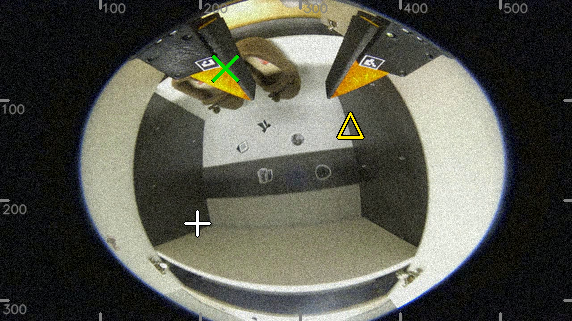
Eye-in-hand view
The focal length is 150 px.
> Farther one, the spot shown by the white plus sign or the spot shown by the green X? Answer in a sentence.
Between the spot shown by the white plus sign and the spot shown by the green X, the object deeper in the scene is the spot shown by the white plus sign.
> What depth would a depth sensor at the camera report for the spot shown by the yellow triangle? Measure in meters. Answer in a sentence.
The depth at the spot shown by the yellow triangle is 0.380 m.
